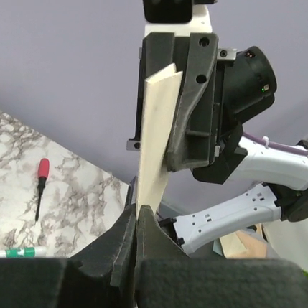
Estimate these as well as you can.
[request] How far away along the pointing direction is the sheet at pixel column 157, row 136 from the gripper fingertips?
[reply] 0.9 in
